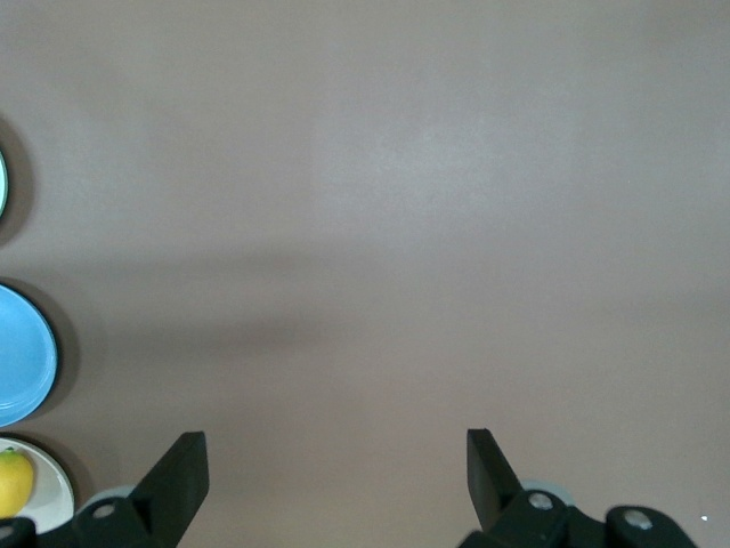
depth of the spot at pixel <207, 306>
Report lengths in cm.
Its depth is about 57.6 centimeters.
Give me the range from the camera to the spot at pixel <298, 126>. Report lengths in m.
0.548 meters or so.
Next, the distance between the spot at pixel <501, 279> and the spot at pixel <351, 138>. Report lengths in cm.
It's about 26.6 centimeters.
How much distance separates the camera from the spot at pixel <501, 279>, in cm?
Somewhere near 58.5 centimeters.
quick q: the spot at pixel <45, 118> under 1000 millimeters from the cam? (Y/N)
Y.
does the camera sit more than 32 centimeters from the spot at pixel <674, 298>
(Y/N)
Y.
